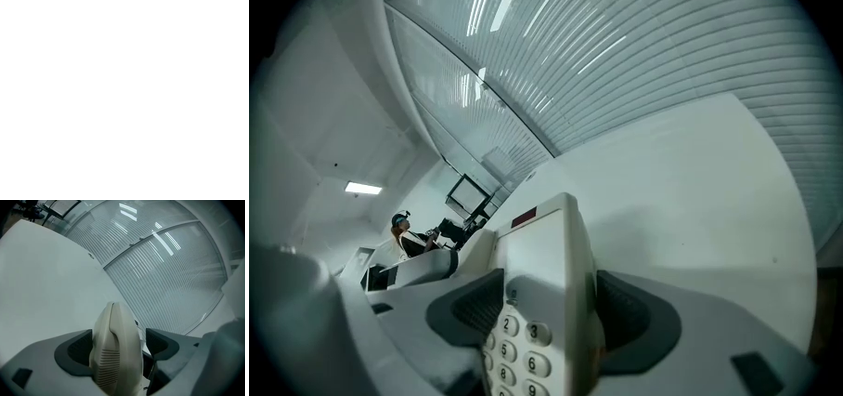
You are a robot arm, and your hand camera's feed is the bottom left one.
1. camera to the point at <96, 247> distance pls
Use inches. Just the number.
19.0
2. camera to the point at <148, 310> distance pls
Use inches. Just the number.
20.6
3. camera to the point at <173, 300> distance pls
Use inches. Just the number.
18.4
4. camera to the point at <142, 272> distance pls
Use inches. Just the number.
18.9
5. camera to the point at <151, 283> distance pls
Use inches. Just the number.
19.1
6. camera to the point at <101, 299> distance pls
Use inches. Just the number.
9.1
